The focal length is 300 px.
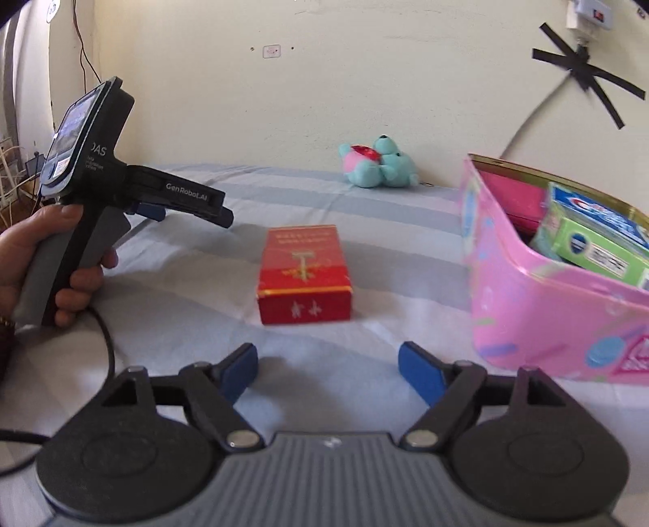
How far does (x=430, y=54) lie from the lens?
1.095 feet

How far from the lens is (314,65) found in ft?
1.289

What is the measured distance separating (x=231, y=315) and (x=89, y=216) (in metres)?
0.132

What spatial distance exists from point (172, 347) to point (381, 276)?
0.500ft

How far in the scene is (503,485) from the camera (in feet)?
0.123

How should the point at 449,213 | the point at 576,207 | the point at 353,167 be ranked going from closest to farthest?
the point at 576,207 → the point at 449,213 → the point at 353,167

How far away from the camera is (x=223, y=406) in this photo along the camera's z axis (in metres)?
0.067

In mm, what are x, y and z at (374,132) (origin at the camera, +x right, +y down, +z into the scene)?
(65, -227, 433)

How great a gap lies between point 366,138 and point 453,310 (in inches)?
13.75

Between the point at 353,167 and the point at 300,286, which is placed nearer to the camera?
the point at 300,286

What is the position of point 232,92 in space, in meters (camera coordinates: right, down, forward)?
(-0.182, -0.337, 0.452)

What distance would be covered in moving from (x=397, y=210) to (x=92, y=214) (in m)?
0.301

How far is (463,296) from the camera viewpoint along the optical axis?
0.667 ft

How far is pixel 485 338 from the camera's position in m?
0.152

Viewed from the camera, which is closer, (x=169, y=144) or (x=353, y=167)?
(x=353, y=167)

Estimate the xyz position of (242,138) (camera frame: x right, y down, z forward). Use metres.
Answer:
(-0.167, -0.258, 0.502)

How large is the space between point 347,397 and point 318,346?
1.45 inches

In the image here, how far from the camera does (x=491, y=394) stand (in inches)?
3.18

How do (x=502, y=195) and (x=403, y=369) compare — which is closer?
(x=403, y=369)

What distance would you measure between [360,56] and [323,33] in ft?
0.239

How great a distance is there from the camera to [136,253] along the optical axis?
0.250 meters

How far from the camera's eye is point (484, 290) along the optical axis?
0.544ft

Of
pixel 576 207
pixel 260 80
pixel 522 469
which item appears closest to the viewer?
pixel 522 469
